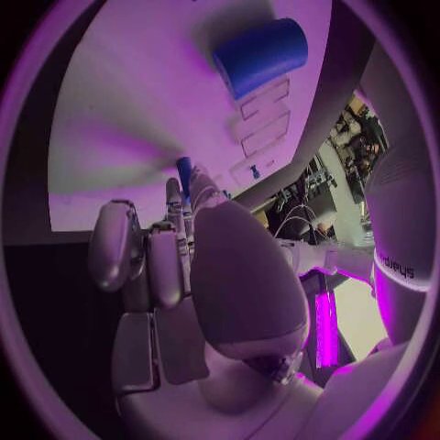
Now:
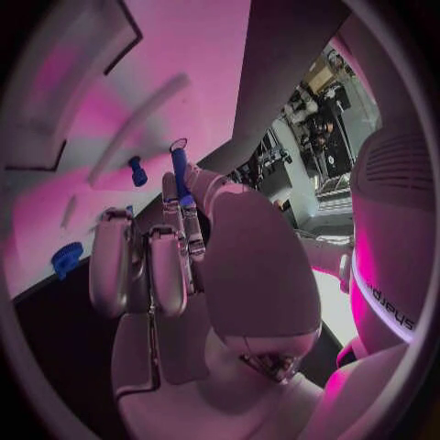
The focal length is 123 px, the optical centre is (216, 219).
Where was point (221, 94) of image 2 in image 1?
[291, 141]
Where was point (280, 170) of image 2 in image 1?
[325, 194]
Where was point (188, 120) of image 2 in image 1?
[275, 152]
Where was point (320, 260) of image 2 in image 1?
[355, 268]
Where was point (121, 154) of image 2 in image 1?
[249, 162]
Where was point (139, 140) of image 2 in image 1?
[258, 158]
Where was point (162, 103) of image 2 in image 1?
[271, 145]
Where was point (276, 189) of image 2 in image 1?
[320, 212]
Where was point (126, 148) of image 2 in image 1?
[253, 160]
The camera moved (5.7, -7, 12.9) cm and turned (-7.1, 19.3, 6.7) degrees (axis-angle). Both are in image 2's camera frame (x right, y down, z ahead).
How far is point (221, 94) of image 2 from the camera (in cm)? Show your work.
In image 1: (291, 141)
Lens distortion: too large to triangulate
Depth ~ 9.9 cm
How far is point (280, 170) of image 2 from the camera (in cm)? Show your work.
In image 1: (325, 194)
Lens distortion: too large to triangulate
Depth ~ 143.0 cm
